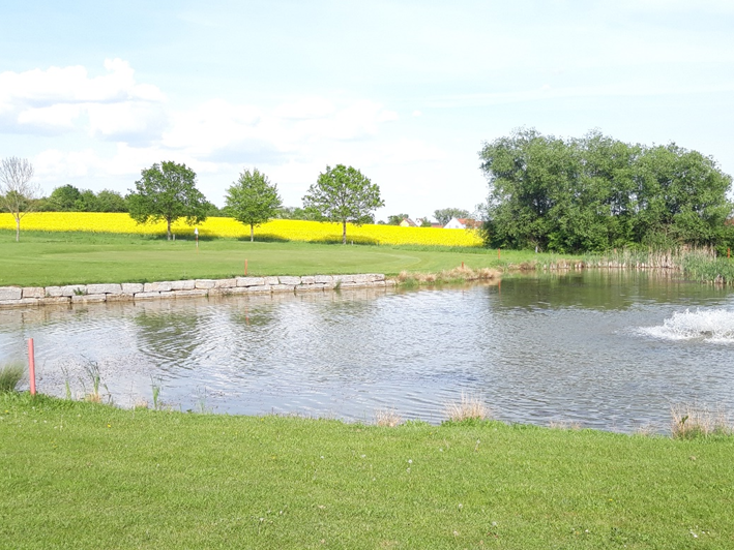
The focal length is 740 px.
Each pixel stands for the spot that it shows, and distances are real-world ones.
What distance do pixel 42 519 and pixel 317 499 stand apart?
8.14ft

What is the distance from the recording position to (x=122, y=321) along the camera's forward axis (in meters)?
27.1

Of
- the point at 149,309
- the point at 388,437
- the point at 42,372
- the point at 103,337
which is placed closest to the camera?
the point at 388,437

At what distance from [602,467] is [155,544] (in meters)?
4.85

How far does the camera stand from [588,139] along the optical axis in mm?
74195

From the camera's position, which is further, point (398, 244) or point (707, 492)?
point (398, 244)

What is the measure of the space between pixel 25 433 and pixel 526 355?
44.7ft

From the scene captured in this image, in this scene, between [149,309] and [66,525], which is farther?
[149,309]

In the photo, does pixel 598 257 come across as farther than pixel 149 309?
Yes

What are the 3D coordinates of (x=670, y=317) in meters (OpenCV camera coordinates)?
(11.18, 1.58, 27.05)

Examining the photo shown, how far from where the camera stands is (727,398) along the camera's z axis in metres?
14.6

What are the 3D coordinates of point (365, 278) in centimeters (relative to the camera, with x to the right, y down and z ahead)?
(-5, 21, 4179)

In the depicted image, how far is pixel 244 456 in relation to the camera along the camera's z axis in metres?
8.81

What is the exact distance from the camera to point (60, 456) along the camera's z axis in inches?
338

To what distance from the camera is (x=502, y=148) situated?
72846mm

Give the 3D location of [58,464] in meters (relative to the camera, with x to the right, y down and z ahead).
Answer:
(-3.41, 2.10, 8.23)

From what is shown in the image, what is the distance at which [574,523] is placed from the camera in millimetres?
6606

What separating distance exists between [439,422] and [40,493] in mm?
7151

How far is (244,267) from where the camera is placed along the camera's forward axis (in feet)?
139

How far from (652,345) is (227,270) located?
84.0 feet

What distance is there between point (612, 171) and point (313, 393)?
60.6 metres

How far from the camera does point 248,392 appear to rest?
15615 mm

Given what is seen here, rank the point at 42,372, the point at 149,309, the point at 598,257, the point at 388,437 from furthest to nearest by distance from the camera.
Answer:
the point at 598,257 → the point at 149,309 → the point at 42,372 → the point at 388,437
